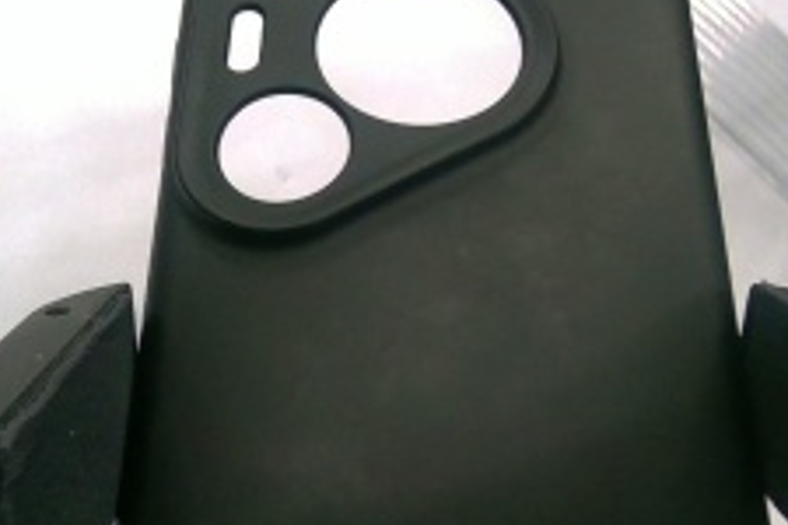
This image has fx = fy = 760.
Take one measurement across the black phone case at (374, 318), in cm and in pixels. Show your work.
True size: about 7.3 cm
Edge pixels: (145, 318), (733, 318)
Size in the image = 733 - 145 = 588 px
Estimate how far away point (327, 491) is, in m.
0.09
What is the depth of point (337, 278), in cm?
9.5
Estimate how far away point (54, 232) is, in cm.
17.9
